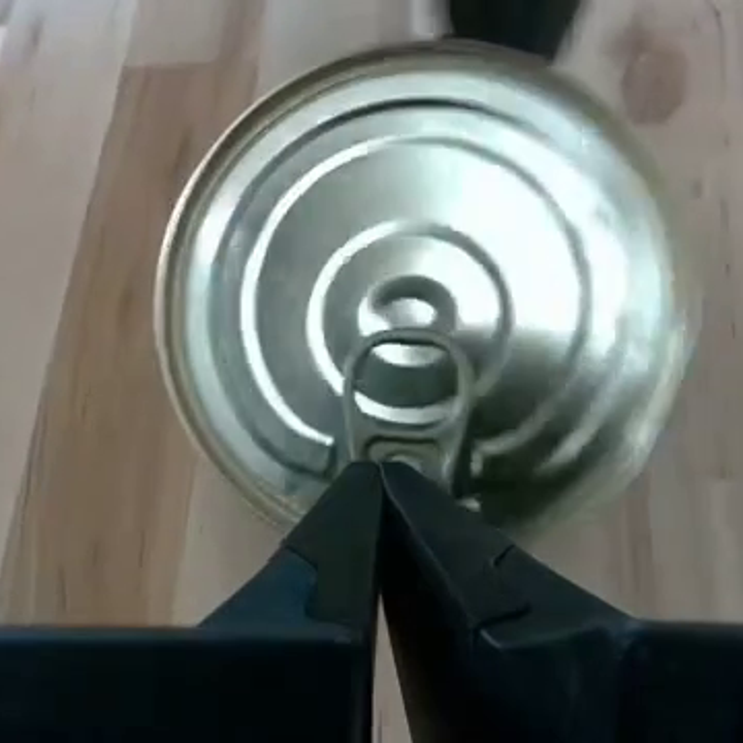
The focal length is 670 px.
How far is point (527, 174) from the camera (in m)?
0.109
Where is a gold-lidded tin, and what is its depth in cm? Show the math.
Position in the image: (426, 195)
Opposite edges: (160, 280), (692, 284)
Size in pixels = √((692 − 160)² + (284 − 280)²) = 532 px
Actual size ≈ 8.7 cm
Distance from the camera = focal length × actual size / size in pixels = 670 × 8.7 / 532 = 11.0 cm
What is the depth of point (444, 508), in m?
0.085
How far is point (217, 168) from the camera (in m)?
0.113
